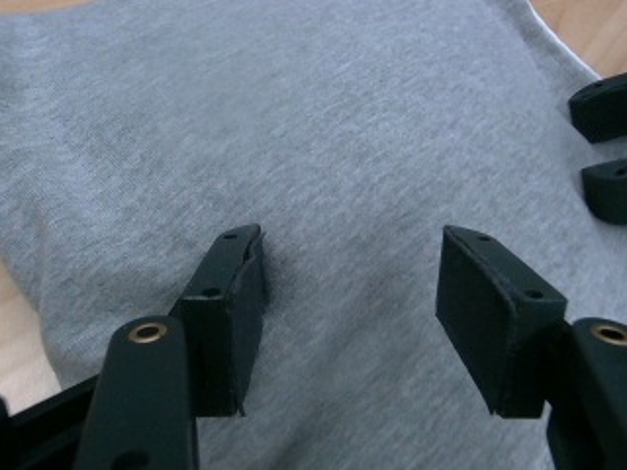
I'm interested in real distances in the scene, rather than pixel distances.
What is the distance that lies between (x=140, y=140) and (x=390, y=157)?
71 millimetres

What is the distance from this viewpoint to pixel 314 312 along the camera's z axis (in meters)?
0.096

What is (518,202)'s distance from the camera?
12.6 centimetres

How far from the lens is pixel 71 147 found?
0.386 feet

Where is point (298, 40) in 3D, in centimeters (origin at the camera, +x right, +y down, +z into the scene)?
(-0.5, -7.2, 15.6)

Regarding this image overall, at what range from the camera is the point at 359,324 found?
0.097 meters

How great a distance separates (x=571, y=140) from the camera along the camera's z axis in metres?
0.167

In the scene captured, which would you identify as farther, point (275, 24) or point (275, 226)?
point (275, 24)

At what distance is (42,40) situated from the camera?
149mm

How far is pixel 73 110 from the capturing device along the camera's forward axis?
0.420ft

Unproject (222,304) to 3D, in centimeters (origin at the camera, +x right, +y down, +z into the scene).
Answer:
(-1.5, 1.1, 6.9)

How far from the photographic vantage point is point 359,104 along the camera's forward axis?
0.133 meters

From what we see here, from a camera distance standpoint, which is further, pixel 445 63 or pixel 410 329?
pixel 445 63

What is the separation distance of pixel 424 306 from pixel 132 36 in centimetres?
14.1

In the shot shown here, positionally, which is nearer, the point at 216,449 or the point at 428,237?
the point at 216,449

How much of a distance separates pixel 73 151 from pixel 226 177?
0.145ft

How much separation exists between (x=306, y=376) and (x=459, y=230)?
0.046 metres
